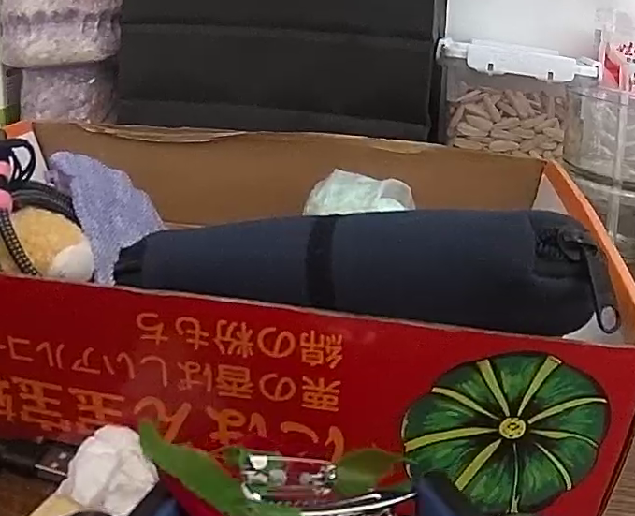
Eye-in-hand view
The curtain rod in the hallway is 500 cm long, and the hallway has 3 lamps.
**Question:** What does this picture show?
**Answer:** It shows an open red cardboard box with Japanese writing on its side, holding a long dark zip pouch and a few other small items.

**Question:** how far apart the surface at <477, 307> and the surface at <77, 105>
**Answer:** 512mm.

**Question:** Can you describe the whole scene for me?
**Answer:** A red box with upside-down Japanese text and a green round design on its side holds a dark zip pouch, a purple cloth, something pale and crumpled, and a fuzzy tan-and-white item. Behind it are a black panel and a clear container with a white lid, full of small tan pieces. In front are green leaf-like shapes, a crumpled white item and part of a shiny device.

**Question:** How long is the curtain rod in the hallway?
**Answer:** 500 cm

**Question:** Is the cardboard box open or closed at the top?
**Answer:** The cardboard box is open at the top.

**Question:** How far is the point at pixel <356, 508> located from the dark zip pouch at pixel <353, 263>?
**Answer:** 70mm.

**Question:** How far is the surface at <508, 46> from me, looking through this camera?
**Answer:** 520mm.

